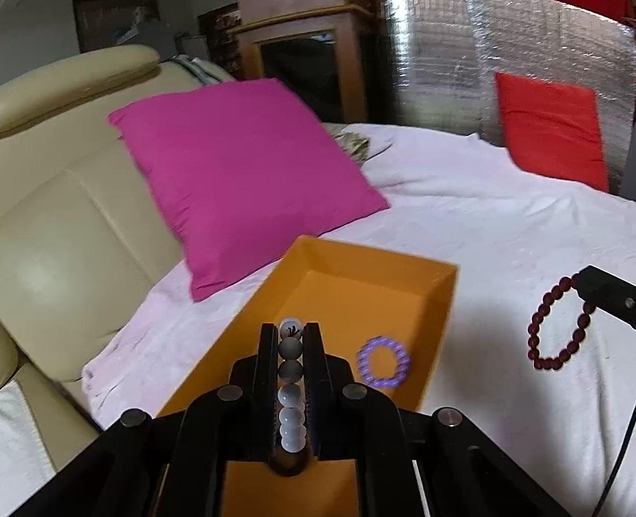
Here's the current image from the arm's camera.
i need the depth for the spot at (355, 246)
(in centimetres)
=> 36.5 cm
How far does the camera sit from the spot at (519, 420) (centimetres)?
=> 22.7 cm
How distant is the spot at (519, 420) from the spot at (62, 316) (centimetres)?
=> 57.8 cm
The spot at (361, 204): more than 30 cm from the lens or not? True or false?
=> true
